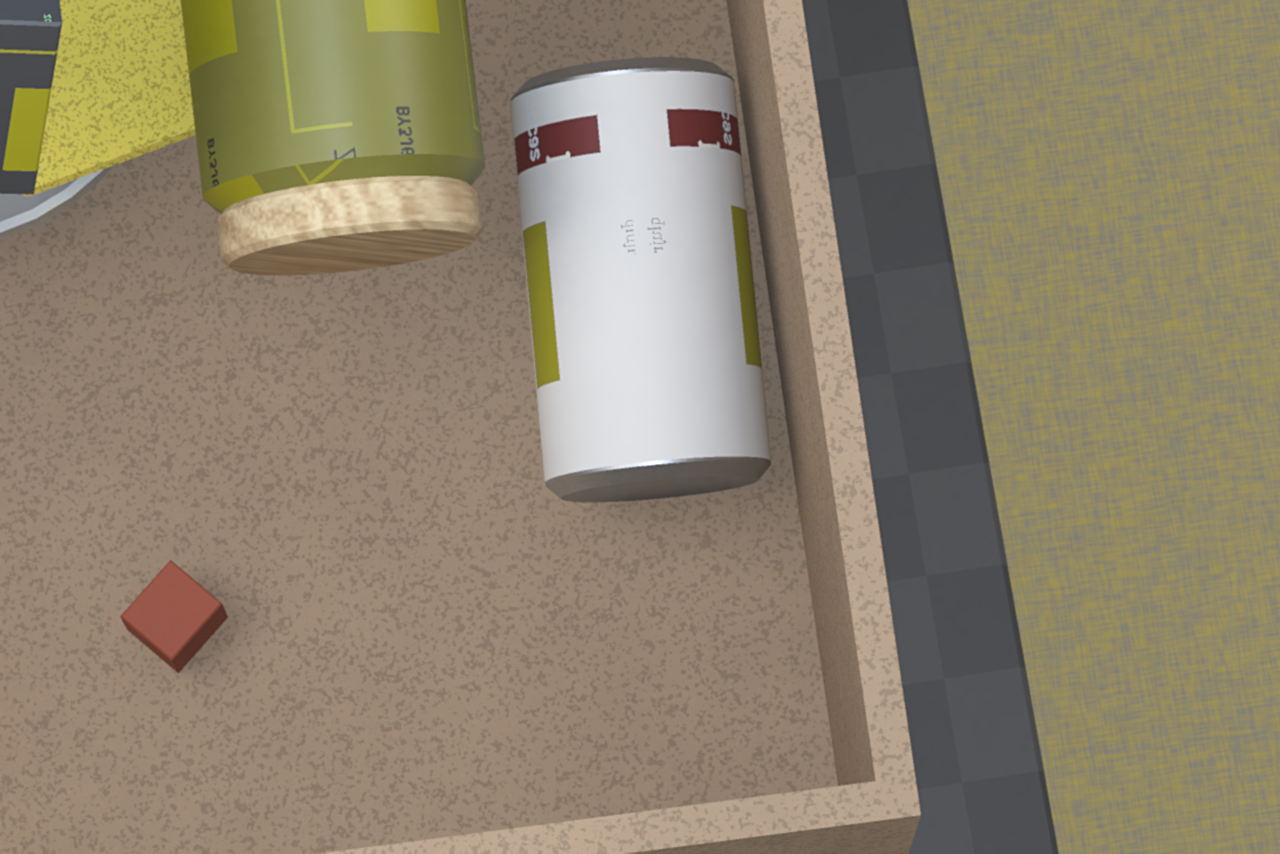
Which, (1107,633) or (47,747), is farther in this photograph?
(1107,633)

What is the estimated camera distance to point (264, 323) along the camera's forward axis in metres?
1.441

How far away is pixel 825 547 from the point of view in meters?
1.322

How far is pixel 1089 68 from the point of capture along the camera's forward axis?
7.835 ft

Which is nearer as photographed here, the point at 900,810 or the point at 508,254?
the point at 900,810

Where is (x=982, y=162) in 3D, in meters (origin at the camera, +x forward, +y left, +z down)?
(2.377, -0.170, -0.131)

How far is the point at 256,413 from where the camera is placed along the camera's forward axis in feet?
4.706

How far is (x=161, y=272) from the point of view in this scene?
4.742 ft

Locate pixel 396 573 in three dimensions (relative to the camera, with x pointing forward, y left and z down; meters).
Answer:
(1.422, 0.072, 0.043)

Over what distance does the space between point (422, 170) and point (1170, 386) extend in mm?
1079

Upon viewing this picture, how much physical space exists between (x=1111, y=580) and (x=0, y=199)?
3.251ft

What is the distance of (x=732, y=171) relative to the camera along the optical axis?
1391 mm

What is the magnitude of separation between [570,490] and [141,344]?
0.149 metres

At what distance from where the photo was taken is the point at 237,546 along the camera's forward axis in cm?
142.5

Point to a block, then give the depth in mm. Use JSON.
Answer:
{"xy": [174, 616], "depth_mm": 1398}

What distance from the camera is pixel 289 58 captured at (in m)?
1.311

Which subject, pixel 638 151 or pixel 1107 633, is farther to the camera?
pixel 1107 633

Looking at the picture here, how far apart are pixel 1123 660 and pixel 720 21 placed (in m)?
0.908
